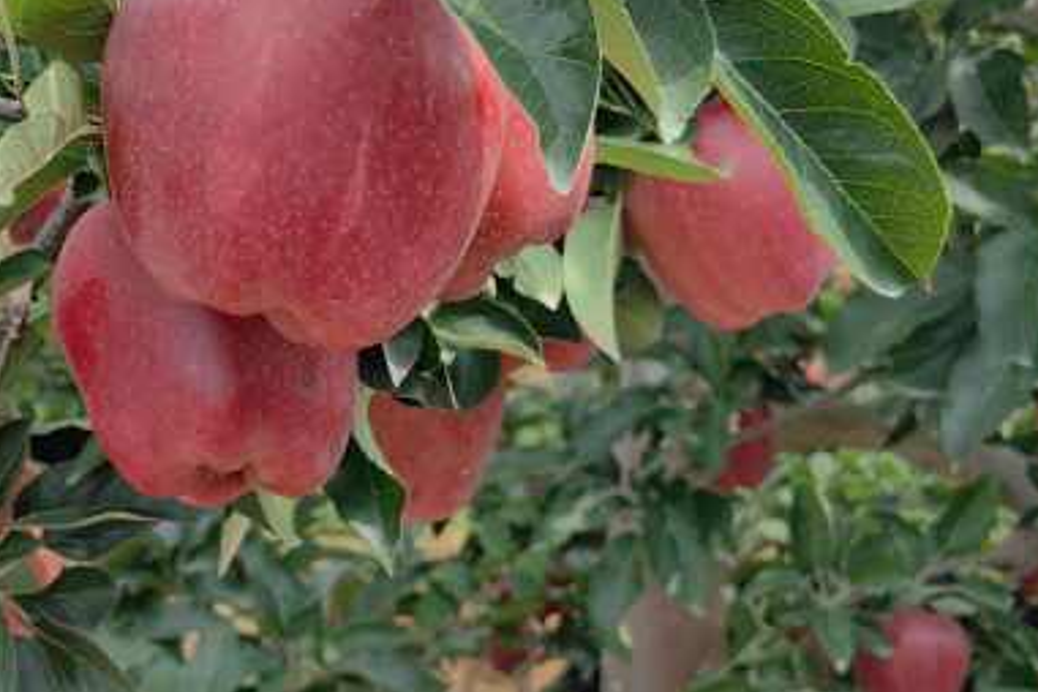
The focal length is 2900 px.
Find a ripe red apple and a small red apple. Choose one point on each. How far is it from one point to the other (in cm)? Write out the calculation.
Ripe red apple: pixel (295, 134), depth ≈ 58.8 cm
Small red apple: pixel (192, 380), depth ≈ 66.7 cm
Difference in the image plane ≈ 5.7 cm
Depth difference = 66.7 - 58.8 = 7.9 cm
Total distance = sqrt(difference in the image plane^2 + depth difference^2) = sqrt(5.7^2 + 7.9^2) = 9.7 cm
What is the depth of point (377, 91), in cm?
58.7
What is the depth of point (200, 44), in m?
0.586
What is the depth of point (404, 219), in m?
0.594
